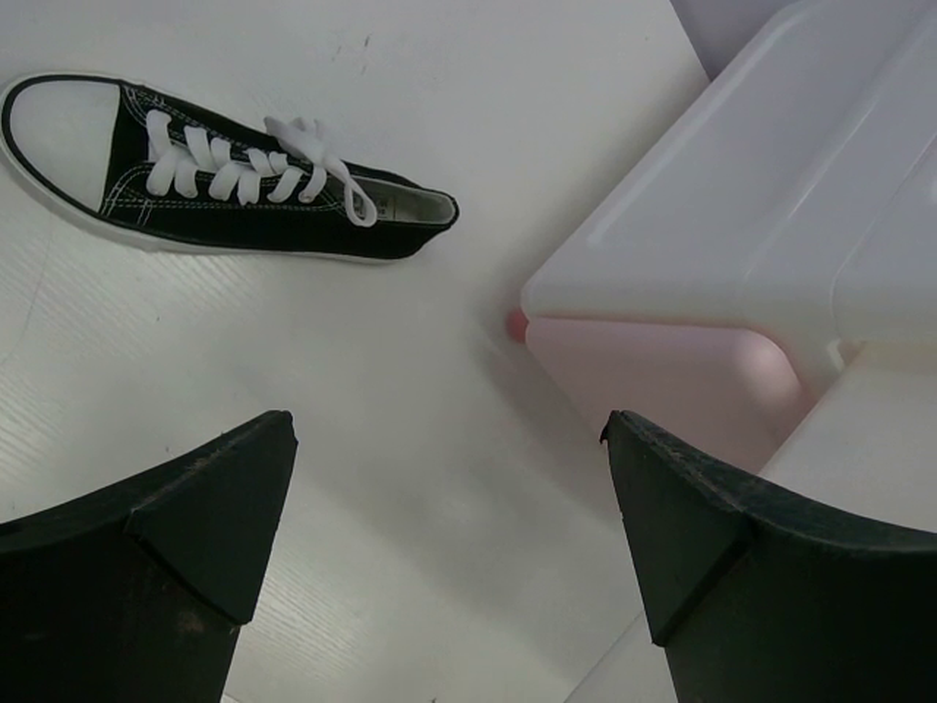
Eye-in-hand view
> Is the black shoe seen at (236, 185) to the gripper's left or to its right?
left
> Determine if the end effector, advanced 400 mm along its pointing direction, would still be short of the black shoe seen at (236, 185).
nope
